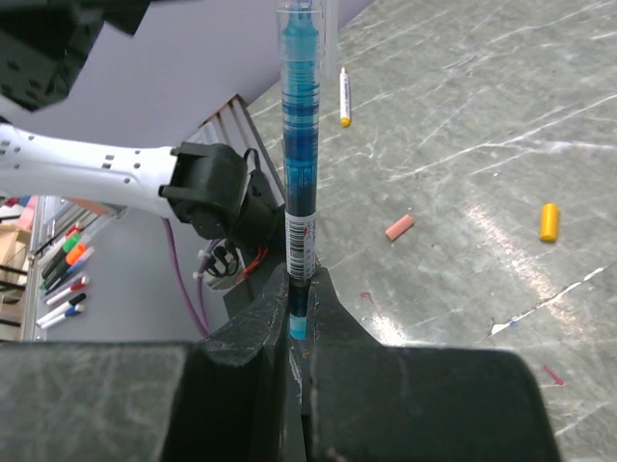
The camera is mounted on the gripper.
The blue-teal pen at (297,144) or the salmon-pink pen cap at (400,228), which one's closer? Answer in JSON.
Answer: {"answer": "blue-teal pen"}
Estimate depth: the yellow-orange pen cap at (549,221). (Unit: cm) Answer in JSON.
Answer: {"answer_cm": 32.2}
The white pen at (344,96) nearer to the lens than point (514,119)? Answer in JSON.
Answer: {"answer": false}
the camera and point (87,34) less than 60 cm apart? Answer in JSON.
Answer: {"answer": true}
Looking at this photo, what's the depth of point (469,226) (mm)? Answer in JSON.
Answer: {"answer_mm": 365}
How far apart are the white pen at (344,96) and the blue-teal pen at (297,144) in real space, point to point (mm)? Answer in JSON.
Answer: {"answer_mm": 451}
